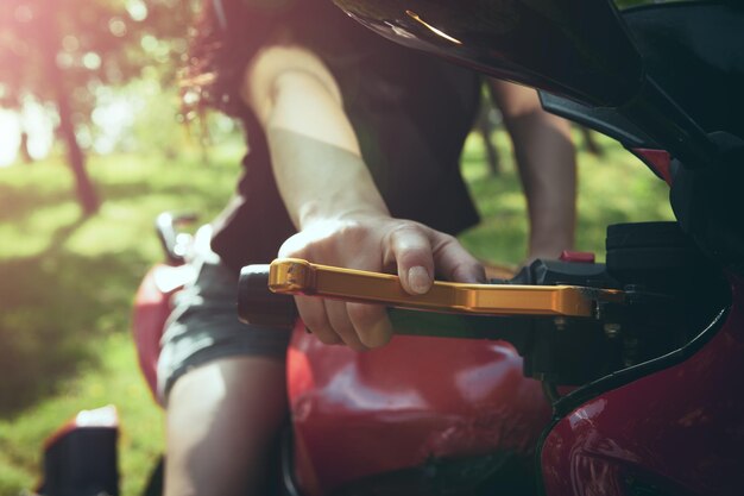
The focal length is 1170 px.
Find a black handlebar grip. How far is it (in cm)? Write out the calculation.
Location: (263, 300)
Edges: (240, 270), (288, 328)
Apparent span = sqrt((288 - 240)^2 + (328 - 270)^2) = 75 px
True span: about 3.9 cm
Depth = focal length * true span / apparent span = 1170 * 3.9 / 75 = 60.8 cm
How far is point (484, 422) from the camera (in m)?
0.696
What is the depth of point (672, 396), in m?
0.549
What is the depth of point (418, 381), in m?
0.721
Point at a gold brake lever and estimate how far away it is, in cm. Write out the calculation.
Location: (437, 294)
Edges: (269, 277), (620, 301)
Apparent span = sqrt((620 - 269)^2 + (301 - 277)^2) = 352 px
True span: about 16.6 cm
Depth = focal length * true span / apparent span = 1170 * 16.6 / 352 = 55.2 cm
